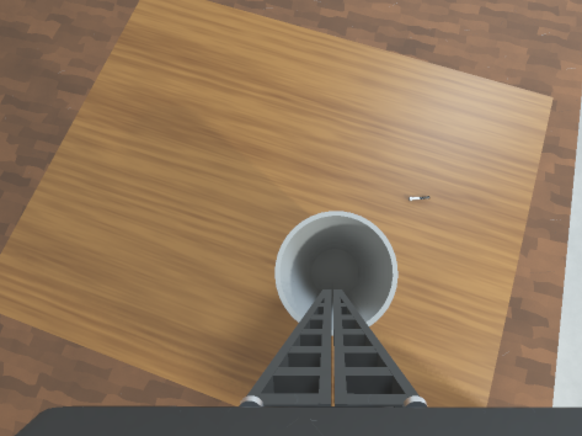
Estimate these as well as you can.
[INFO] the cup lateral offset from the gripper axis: right by 0.005 meters
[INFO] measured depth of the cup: 0.274 meters
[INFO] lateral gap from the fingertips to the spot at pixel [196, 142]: left by 0.148 meters
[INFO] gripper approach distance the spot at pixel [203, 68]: 0.241 meters
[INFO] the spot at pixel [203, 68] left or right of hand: left
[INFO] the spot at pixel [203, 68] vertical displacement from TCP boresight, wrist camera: up by 0.154 meters
